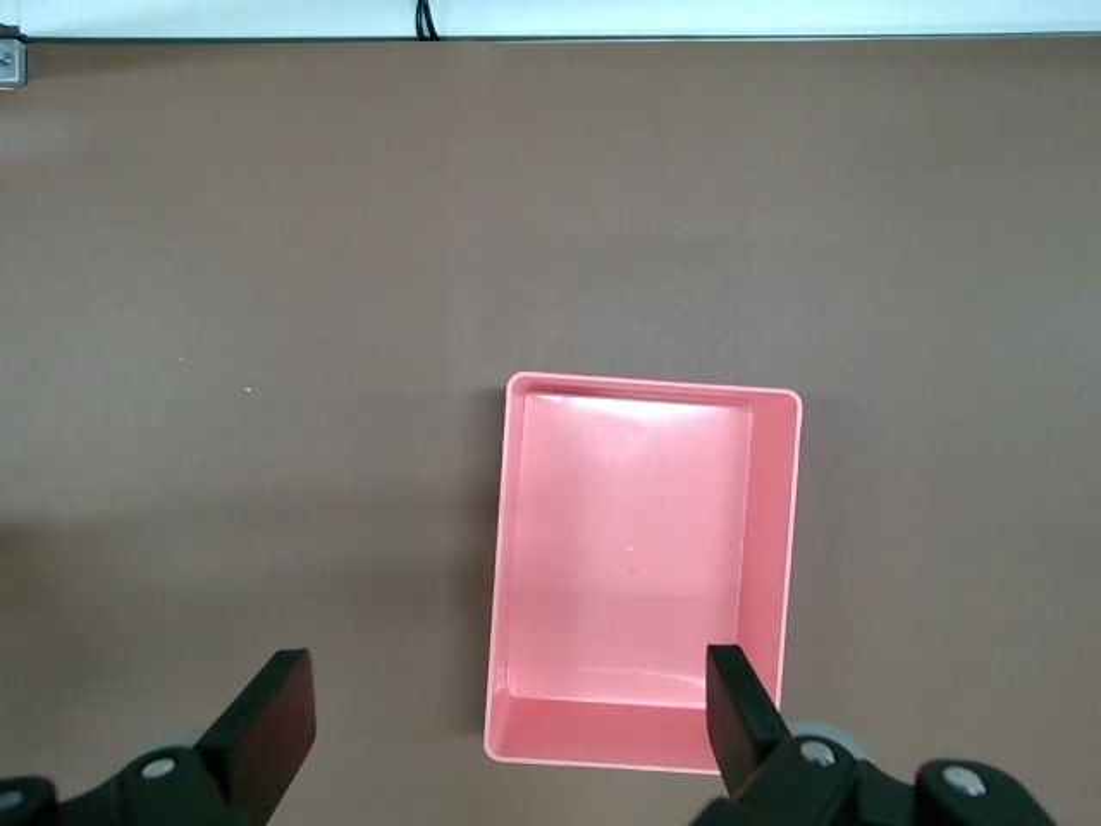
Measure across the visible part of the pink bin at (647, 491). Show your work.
Physical size ≈ 33.0 cm
Edge pixels: (629, 765), (655, 383)
Size in pixels = √((655 − 629)² + (765 − 383)²) = 383 px
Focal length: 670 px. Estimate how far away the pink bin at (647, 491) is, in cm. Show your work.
Distance = focal length × physical size / size in pixels = 670 × 33.0 / 383 = 57.7 cm
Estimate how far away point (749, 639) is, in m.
0.615
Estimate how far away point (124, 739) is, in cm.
64.6
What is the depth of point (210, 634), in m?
0.644
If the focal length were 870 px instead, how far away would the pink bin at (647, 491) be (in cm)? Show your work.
Distance = focal length × physical size / size in pixels = 870 × 33.0 / 383 = 75.0 cm
